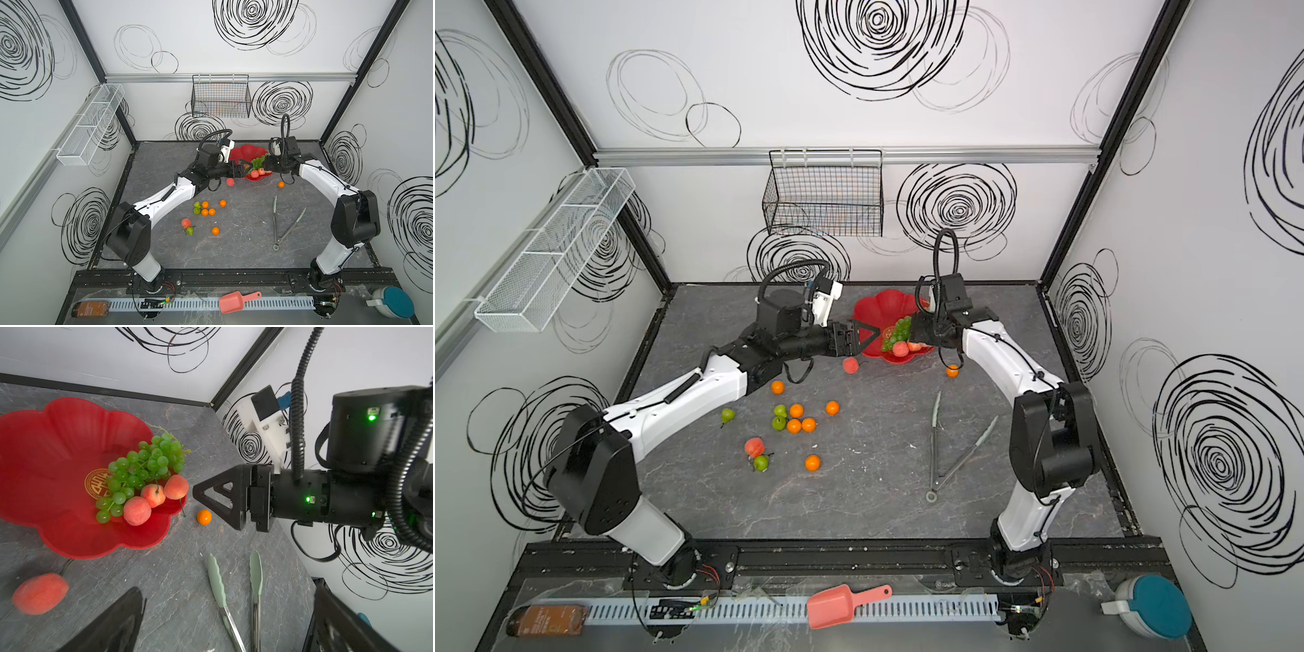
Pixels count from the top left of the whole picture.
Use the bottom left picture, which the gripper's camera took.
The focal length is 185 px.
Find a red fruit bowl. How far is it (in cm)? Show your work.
Position in the image: (38, 458)
Endpoints: (51, 401), (97, 557)
Size in pixels = √((97 − 51)² + (557 − 401)²) = 163 px
Actual size ≈ 22.9 cm
Distance = focal length × actual size / size in pixels = 185 × 22.9 / 163 = 26.0 cm
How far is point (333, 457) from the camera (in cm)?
17.9
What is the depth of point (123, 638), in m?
0.080
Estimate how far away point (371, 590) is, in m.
0.581
